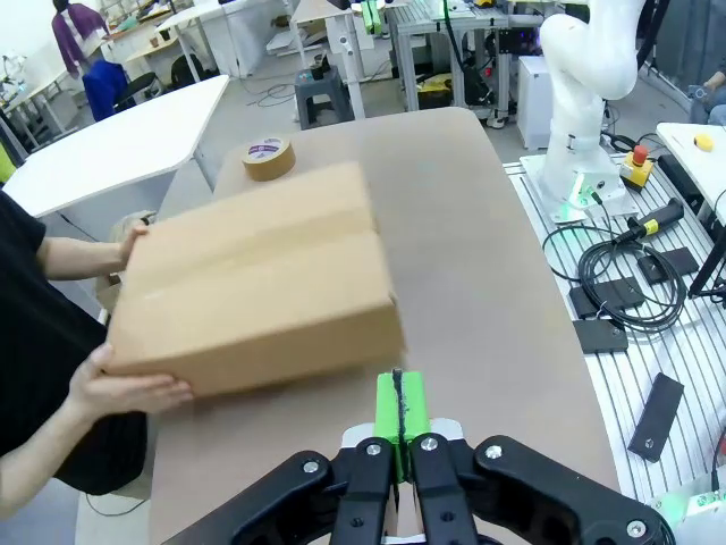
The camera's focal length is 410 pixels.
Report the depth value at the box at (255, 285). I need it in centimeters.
43.3 cm
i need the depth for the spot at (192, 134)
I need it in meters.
1.065 m
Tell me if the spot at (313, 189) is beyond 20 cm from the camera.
yes
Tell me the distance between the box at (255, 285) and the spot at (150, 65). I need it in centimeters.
382.1 cm
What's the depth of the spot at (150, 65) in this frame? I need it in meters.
3.123 m
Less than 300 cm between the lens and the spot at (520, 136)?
yes
